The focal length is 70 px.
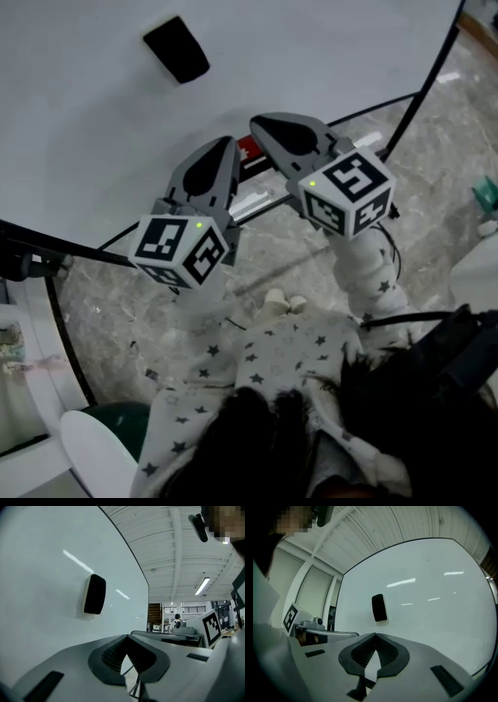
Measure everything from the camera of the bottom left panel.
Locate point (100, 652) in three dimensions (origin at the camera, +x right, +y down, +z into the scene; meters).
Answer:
(-0.023, 0.049, 0.058)

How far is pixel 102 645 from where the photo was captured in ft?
0.23

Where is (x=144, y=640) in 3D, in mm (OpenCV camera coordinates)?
(30, 51, 84)

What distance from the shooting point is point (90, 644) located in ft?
0.23

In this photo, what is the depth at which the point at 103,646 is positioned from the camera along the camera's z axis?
0.07m

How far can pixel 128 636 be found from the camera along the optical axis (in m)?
0.10

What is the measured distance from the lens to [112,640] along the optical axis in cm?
8.6

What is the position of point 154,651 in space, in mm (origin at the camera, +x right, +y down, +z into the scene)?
(32, 49, 56)

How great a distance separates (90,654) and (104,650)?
0.01 m

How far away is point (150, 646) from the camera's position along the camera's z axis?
66 millimetres

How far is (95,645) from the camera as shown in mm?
70

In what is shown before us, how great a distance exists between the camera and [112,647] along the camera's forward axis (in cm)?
7.2

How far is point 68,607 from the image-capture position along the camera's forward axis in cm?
18.8
